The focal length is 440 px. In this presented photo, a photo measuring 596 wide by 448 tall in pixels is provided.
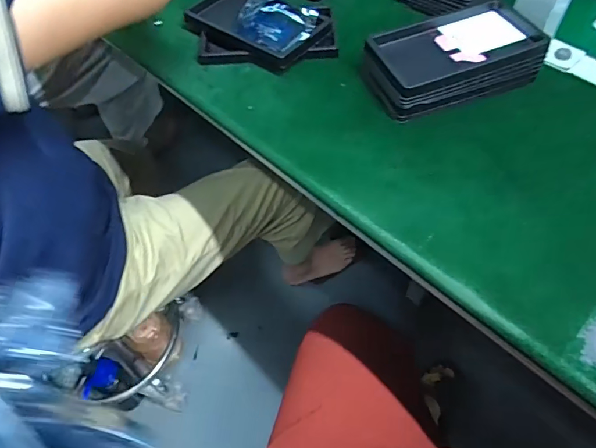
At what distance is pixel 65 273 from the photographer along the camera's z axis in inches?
21.58

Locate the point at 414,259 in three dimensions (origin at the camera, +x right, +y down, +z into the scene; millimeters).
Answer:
(93, 28, 351)

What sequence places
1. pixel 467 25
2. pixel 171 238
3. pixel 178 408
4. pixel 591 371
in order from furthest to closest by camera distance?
1. pixel 178 408
2. pixel 171 238
3. pixel 467 25
4. pixel 591 371

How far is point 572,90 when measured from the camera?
0.464 metres

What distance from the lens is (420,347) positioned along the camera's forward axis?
107.6cm

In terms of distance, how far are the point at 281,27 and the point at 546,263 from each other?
385 mm

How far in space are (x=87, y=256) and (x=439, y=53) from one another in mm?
488

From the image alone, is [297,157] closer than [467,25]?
Yes

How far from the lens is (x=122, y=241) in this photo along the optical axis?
648 mm

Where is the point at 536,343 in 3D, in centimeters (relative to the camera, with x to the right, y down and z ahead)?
(16.5, 8.3, 30.5)

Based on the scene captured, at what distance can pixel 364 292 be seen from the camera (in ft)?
3.673

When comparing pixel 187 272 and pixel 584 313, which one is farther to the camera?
pixel 187 272

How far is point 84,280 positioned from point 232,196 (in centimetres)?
25.8

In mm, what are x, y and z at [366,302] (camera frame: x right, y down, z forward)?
(173, 197, 1110)

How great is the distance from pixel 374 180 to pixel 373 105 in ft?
0.315

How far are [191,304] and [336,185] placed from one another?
79.9cm

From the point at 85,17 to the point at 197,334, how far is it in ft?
2.879

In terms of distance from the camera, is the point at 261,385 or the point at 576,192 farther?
the point at 261,385

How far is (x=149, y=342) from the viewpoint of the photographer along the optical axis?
0.950 metres

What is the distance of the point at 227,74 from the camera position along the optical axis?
0.498 meters

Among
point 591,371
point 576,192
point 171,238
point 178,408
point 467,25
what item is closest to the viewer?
point 591,371

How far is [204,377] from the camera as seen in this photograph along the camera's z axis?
105.3 cm

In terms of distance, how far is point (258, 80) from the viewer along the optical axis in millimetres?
489
